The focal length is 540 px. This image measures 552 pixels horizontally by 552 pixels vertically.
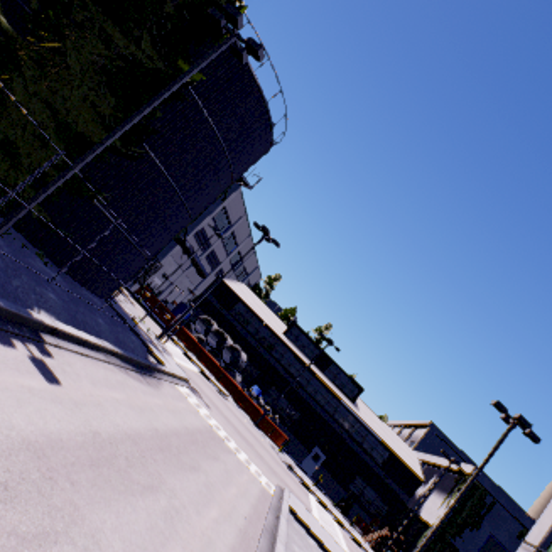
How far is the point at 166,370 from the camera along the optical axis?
84.2 ft

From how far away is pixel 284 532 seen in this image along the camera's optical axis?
18789mm

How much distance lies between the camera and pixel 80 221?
22651 mm

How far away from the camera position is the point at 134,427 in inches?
552

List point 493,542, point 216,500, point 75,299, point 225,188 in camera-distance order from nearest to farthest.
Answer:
1. point 216,500
2. point 75,299
3. point 225,188
4. point 493,542

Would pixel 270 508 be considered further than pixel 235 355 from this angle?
No

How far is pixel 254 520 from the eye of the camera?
17.9 meters

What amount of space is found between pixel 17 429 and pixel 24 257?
1153 cm

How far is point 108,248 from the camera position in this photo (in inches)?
968

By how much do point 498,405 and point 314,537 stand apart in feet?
33.4

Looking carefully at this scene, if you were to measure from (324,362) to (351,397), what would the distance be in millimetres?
4708

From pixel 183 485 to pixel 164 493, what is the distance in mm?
1884

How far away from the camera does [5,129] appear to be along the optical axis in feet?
53.3

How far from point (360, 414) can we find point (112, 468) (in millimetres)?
53365

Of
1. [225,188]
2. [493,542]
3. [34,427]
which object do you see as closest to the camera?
[34,427]

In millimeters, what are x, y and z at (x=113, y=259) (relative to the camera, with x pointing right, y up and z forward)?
(-7579, 1001, 25414)

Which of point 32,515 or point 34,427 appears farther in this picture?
point 34,427

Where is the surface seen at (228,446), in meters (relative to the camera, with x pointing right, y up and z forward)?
(-2.16, -7.32, 26.18)

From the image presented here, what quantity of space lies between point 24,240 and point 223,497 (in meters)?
12.1

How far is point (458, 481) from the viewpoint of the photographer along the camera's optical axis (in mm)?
53394

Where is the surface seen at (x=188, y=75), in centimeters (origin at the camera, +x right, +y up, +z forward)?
(-285, 654, 1653)

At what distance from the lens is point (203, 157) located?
82.5 feet

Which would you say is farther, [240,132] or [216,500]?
[240,132]
